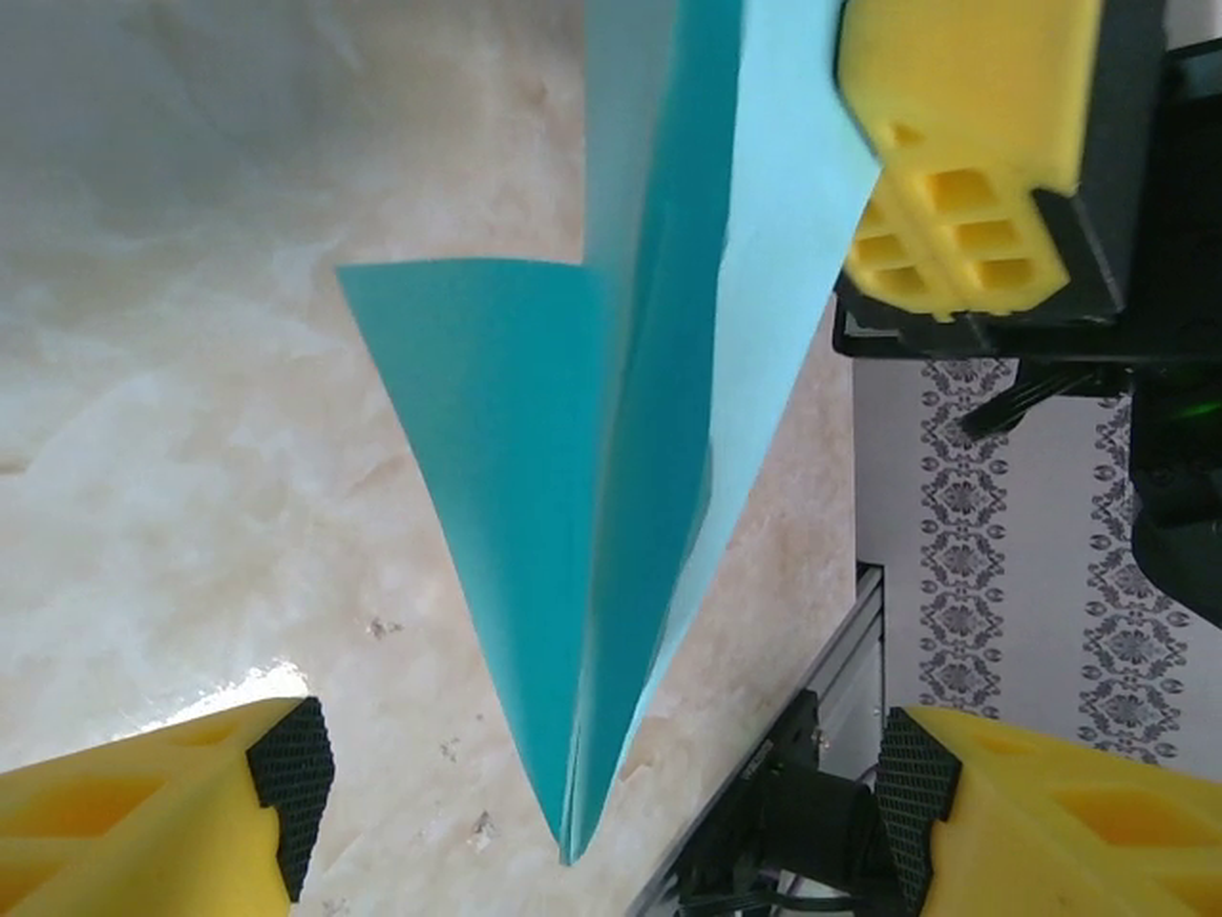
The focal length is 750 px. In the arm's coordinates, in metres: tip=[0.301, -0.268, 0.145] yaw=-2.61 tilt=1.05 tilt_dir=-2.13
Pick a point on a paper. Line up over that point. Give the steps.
Paper: at (592, 405)
Where the gripper would land: (495, 710)
Error right in the image ≈ 0.005 m
Error up in the image ≈ 0.041 m
Image right, in the arm's axes = (cos(yaw), sin(yaw)) = (cos(-2.61), sin(-2.61)) = (-0.862, -0.507)
Image up, in the arm's axes = (-sin(yaw), cos(yaw)) = (0.507, -0.862)
Move = error right · image right + error up · image up = 0.005 · (-0.862, -0.507) + 0.041 · (0.507, -0.862) = (0.016, -0.038) m
Target = tip + move = (0.301, -0.268) + (0.016, -0.038) = (0.317, -0.306) m
Length of the move = √(0.016² + (-0.038)²) = 0.041 m
Already lined up (within 0.02 m)? 0.041 ≥ 0.02, so no
